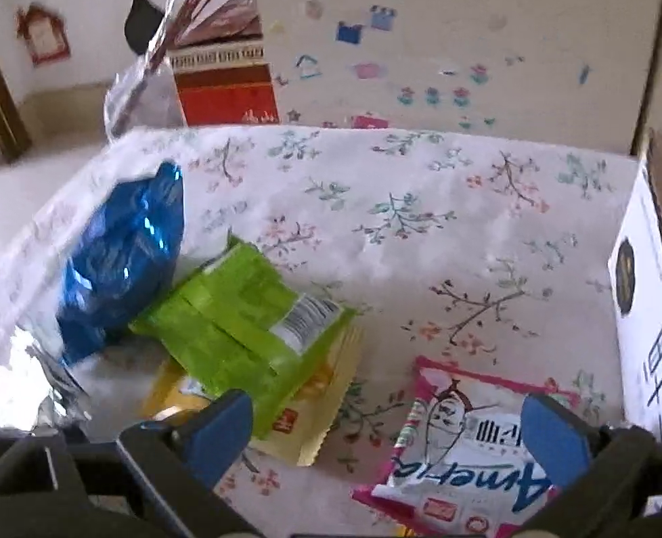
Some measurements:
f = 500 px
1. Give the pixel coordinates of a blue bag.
(123, 258)
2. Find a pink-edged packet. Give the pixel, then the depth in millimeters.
(461, 467), 158 mm
